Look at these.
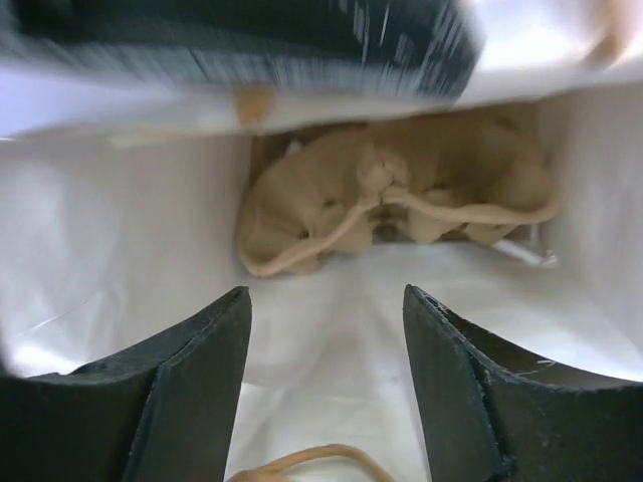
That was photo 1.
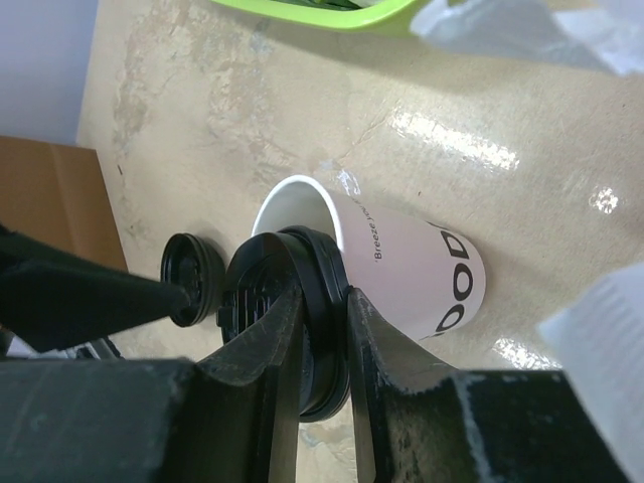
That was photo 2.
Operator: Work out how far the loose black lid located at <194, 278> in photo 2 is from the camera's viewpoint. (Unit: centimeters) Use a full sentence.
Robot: The distance from the camera to the loose black lid located at <194, 278> in photo 2 is 39.0 cm.
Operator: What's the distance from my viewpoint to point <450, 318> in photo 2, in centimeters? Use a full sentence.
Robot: Looking through the camera, point <450, 318> in photo 2 is about 20.9 cm away.
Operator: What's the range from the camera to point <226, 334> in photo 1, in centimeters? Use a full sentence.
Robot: Measured from the camera, point <226, 334> in photo 1 is 11.2 cm away.
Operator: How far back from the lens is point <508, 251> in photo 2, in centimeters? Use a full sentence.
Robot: From the lens, point <508, 251> in photo 2 is about 22.9 cm away.
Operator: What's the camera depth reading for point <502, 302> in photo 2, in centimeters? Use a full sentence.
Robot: The estimated depth of point <502, 302> in photo 2 from the camera is 23.2 cm.
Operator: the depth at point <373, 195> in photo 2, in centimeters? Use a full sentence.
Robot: The camera is separated from point <373, 195> in photo 2 by 28.3 cm.
